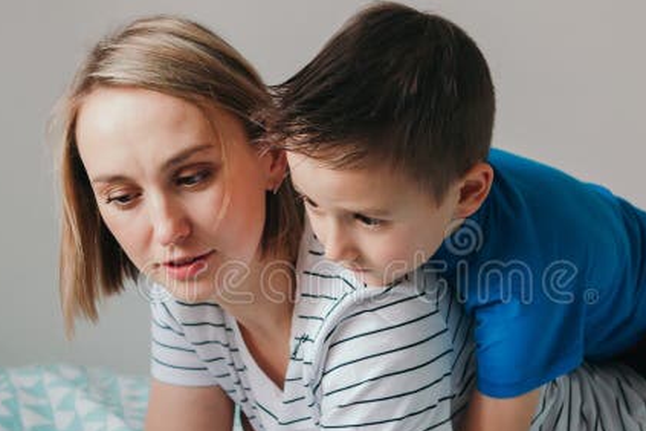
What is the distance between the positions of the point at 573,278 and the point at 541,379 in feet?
0.41

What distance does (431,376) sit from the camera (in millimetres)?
1122

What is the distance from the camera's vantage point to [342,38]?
1036 millimetres

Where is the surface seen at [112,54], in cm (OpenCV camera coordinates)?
(-21, -16, 113)

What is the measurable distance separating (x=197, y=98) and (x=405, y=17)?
0.21 m

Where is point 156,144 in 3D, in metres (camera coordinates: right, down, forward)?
(-0.15, -0.07, 1.07)

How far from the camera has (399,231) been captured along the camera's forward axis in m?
1.05

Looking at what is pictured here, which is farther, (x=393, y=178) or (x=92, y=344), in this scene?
(x=92, y=344)

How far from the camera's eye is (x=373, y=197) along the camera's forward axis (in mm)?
1018

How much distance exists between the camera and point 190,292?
3.65 feet

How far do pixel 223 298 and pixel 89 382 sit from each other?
2.30ft

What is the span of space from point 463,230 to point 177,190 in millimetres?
309

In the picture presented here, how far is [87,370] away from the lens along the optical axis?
186 centimetres

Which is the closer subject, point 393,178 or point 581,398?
point 393,178

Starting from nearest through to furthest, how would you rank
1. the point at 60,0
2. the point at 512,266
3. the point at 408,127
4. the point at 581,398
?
1. the point at 408,127
2. the point at 512,266
3. the point at 581,398
4. the point at 60,0

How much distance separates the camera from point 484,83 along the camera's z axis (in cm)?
108

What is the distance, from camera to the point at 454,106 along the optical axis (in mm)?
1049

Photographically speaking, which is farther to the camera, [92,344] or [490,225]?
[92,344]

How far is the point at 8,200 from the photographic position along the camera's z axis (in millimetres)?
2259

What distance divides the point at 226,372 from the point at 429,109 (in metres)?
0.44

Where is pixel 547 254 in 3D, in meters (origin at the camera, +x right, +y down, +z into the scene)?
(0.24, 0.04, 1.22)

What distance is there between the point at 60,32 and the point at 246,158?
120 cm

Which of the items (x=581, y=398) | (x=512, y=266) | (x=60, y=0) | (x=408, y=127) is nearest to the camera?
(x=408, y=127)
